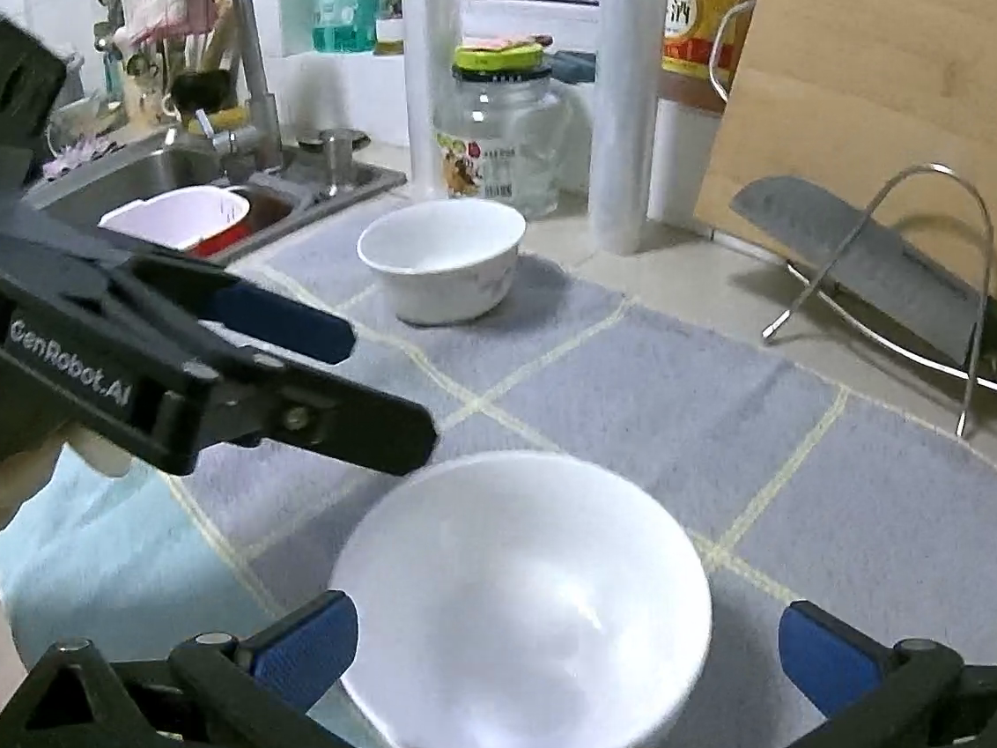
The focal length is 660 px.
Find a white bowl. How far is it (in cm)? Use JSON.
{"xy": [453, 244], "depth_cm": 43.3}
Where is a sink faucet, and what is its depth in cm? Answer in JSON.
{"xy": [257, 137], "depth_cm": 62.9}
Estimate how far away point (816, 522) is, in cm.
30.1
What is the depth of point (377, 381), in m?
0.36
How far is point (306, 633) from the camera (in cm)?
10.3
